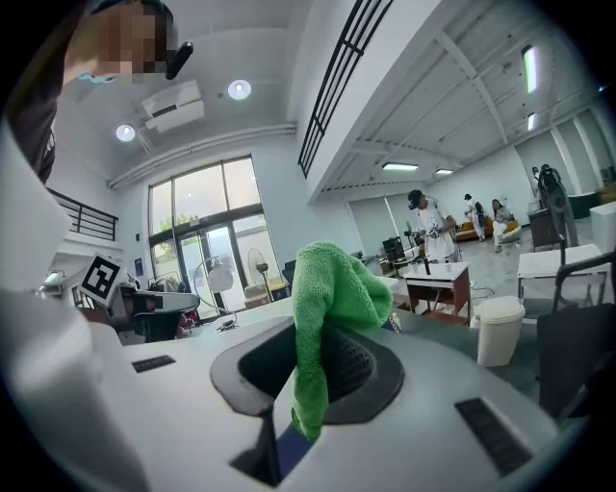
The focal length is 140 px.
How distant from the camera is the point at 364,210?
13.802 feet

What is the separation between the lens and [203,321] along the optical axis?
3071mm

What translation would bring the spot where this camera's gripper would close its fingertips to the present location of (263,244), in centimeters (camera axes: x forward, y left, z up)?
(357.8, 118.9, 6.9)

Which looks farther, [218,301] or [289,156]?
[289,156]

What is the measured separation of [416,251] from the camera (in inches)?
166.57

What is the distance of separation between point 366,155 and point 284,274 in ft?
9.653

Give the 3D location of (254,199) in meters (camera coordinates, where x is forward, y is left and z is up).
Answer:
(3.763, 1.501, 1.259)

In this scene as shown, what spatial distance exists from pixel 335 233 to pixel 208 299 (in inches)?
148.94

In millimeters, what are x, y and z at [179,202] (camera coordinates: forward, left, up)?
(3273, 3720, 1233)

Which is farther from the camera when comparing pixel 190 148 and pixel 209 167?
pixel 209 167

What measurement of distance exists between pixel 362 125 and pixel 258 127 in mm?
3284

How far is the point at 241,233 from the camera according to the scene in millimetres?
3611

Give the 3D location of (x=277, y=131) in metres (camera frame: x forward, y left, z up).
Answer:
(3.578, 0.926, 3.344)

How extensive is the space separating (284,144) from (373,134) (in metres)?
2.935

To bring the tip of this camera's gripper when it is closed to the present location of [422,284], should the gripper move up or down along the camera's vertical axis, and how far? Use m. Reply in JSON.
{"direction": "down", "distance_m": 0.356}

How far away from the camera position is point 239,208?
142.90 inches

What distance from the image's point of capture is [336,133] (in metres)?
1.776

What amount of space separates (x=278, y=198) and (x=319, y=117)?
6.934ft

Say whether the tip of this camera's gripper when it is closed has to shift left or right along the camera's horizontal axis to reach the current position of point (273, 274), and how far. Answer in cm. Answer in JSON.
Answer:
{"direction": "left", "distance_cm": 89.8}

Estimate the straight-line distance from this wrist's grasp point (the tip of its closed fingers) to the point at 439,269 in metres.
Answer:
1.716

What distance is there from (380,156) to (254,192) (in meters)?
3.279

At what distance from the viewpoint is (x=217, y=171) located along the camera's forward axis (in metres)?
3.629

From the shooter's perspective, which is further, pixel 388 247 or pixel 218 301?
pixel 388 247

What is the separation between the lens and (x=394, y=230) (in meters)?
4.370

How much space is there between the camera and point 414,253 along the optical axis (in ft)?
13.565
